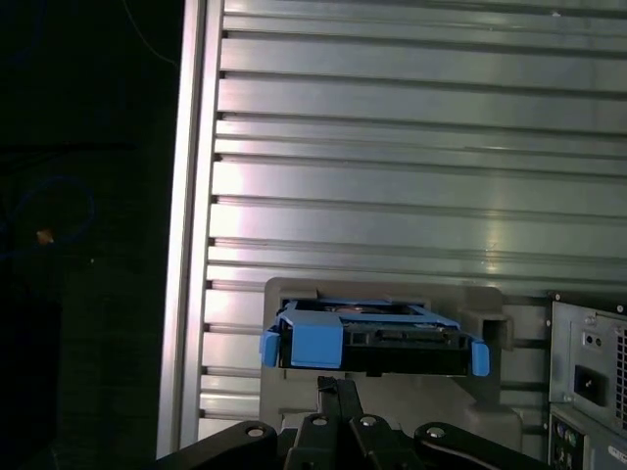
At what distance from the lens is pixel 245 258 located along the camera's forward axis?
36.0 cm

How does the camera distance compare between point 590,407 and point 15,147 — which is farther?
point 15,147

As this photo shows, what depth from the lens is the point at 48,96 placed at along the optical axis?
115.5cm

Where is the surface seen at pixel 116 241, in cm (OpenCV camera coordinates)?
(-58.6, 0.5, 114.0)

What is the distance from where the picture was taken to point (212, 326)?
359 millimetres

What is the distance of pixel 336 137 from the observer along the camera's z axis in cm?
36.3

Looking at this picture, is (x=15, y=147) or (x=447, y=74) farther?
(x=15, y=147)

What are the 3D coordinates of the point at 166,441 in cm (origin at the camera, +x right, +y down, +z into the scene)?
(-13.6, 18.5, 35.2)

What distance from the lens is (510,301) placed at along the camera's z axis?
35.9 cm

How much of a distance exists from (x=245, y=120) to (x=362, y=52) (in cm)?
12.9

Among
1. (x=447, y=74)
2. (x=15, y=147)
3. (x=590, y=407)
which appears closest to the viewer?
(x=590, y=407)

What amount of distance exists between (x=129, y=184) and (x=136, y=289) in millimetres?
311

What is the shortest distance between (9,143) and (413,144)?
129.8 cm

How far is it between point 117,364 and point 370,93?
3.632ft

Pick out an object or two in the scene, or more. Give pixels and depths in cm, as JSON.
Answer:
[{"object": "holder", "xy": [392, 405], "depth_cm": 34.7}, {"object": "disk", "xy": [377, 336], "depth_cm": 20.5}]

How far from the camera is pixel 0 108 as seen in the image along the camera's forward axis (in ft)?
3.78

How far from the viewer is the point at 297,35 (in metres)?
0.36

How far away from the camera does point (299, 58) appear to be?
1.196 feet
